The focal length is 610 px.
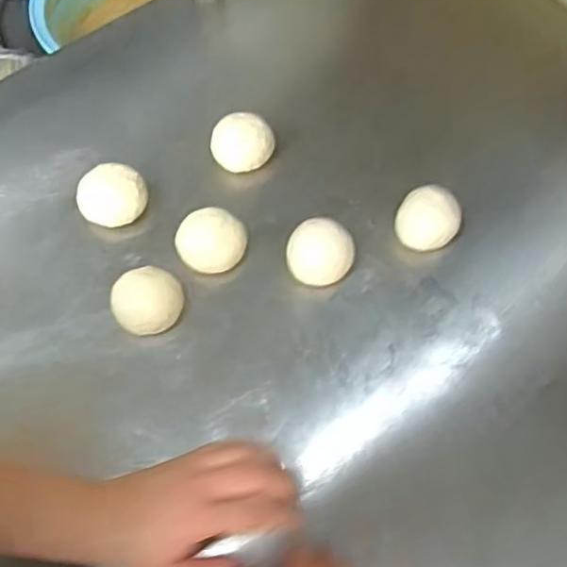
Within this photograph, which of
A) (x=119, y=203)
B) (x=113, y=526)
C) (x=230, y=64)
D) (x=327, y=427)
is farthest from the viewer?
(x=230, y=64)

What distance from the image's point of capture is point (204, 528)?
40.5 cm

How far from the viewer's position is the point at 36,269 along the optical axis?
1.874 feet

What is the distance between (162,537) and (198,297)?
0.649ft

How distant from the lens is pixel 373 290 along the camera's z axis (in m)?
0.531

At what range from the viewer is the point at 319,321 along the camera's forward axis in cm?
51.6

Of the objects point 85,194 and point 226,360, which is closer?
point 226,360

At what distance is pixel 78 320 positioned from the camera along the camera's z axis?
519mm

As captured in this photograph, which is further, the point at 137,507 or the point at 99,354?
the point at 99,354

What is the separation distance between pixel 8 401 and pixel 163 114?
0.338 metres

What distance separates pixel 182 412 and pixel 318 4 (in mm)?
518

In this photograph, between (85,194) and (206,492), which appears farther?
(85,194)

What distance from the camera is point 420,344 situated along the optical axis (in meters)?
0.511

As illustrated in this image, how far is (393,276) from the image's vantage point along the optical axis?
0.536m

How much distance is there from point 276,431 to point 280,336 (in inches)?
3.07

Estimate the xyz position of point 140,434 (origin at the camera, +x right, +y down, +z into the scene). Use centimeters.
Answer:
(-11.1, 11.7, 47.5)

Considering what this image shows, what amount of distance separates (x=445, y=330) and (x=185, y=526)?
26.3 centimetres

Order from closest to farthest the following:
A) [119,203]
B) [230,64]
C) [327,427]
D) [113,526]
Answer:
1. [113,526]
2. [327,427]
3. [119,203]
4. [230,64]

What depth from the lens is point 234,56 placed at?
68.4 centimetres

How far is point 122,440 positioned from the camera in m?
0.472

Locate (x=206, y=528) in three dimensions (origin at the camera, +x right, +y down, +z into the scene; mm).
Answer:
(-51, 163, 405)

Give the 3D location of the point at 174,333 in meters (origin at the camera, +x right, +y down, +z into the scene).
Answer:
(-0.091, 0.042, 0.510)

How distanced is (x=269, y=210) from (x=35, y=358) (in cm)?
24.0
